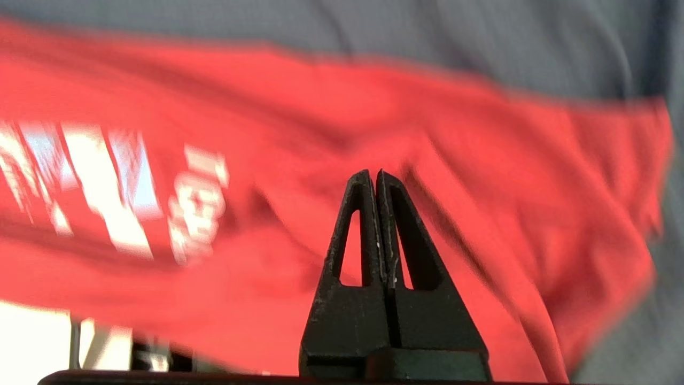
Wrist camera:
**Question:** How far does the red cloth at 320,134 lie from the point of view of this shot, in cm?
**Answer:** approx. 17.1 centimetres

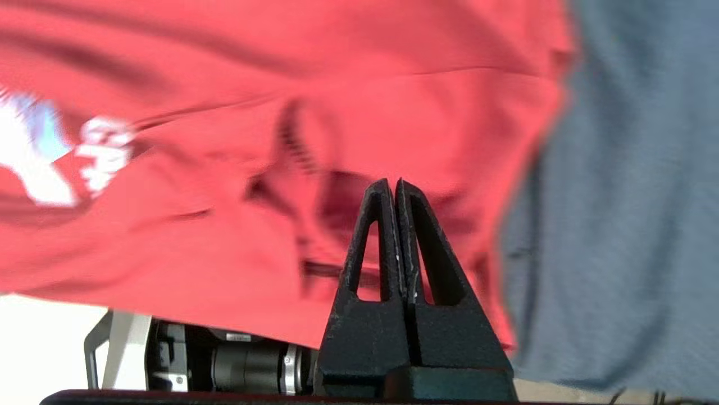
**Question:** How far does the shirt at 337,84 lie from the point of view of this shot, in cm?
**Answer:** approx. 16.1 centimetres

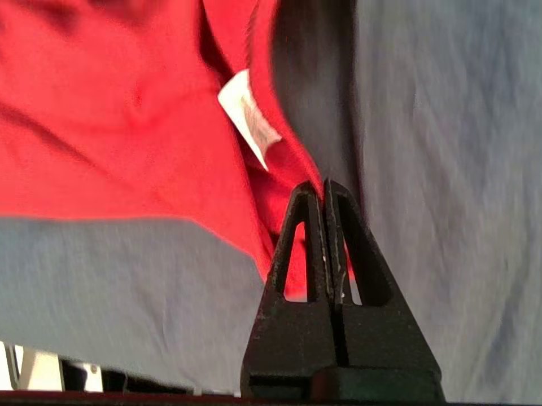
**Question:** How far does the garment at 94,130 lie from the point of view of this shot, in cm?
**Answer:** approx. 15.9 centimetres

